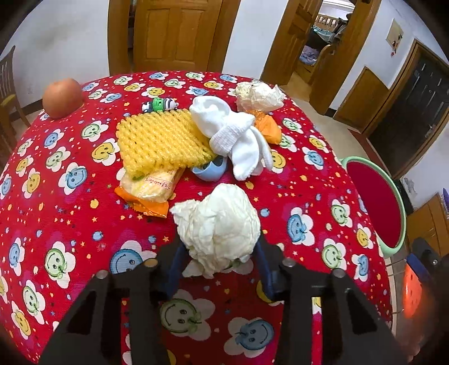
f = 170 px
How about the white tissue at pixel (219, 230), does it exceed 6 centimetres across? (Y/N)
N.
In terms of depth, which comes first from the camera: the yellow knitted cloth at pixel (165, 141) or the white tissue at pixel (219, 230)?
white tissue
